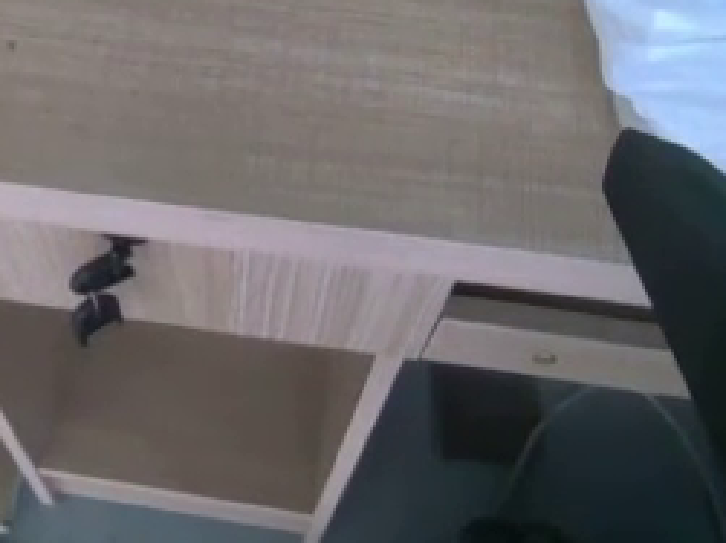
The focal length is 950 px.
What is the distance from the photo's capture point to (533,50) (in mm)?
413

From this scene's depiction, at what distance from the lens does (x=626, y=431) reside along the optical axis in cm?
110.8

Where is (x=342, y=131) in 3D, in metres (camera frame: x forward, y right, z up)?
(0.378, -0.009, 0.055)

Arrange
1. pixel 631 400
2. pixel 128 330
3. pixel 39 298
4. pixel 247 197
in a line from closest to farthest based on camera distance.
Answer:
pixel 247 197
pixel 39 298
pixel 128 330
pixel 631 400

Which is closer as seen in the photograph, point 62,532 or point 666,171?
point 666,171

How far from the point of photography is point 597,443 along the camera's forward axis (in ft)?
3.599

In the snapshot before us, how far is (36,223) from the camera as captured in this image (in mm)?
393

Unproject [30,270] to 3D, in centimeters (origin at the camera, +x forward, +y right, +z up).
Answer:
(43.5, -15.8, 0.0)

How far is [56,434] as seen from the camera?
875mm

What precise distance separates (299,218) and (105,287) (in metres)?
0.096

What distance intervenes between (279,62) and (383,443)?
729mm

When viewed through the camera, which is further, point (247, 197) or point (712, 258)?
point (247, 197)

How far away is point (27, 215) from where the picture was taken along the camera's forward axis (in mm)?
368

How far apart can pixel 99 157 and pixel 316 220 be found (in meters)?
0.087

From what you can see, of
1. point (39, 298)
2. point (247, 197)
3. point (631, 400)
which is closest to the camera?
point (247, 197)

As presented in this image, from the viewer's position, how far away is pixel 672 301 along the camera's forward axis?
12.7cm

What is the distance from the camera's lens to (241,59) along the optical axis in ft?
1.262

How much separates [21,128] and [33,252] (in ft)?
0.273

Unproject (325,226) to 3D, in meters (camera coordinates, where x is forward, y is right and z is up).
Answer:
(0.360, -0.015, 0.017)

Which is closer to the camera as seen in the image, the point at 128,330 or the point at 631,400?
the point at 128,330

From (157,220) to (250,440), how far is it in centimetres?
57.6

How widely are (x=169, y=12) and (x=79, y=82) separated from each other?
5.2 cm

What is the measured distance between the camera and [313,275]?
422mm
